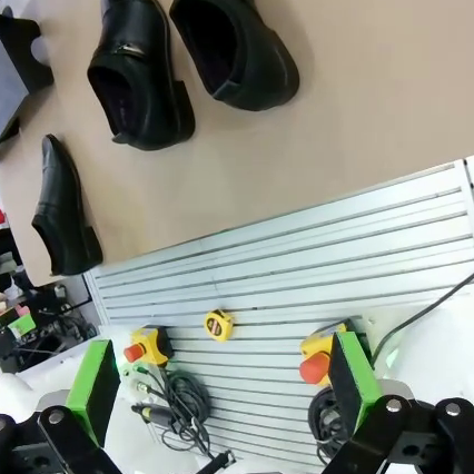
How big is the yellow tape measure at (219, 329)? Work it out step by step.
Physical span: about 6.3 cm
Edge pixels: (219, 309), (219, 341)
Span in the image = 341 - 309 = 32 px
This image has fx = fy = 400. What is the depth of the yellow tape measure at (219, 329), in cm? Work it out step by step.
Depth = focal length * physical span / span in the image = 400 * 6.3 / 32 = 78.8 cm
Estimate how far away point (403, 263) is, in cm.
50.5
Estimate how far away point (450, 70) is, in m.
0.29
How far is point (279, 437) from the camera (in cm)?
77.1
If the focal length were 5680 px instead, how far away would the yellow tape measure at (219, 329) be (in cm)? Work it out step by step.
Depth = focal length * physical span / span in the image = 5680 * 6.3 / 32 = 1118.2 cm
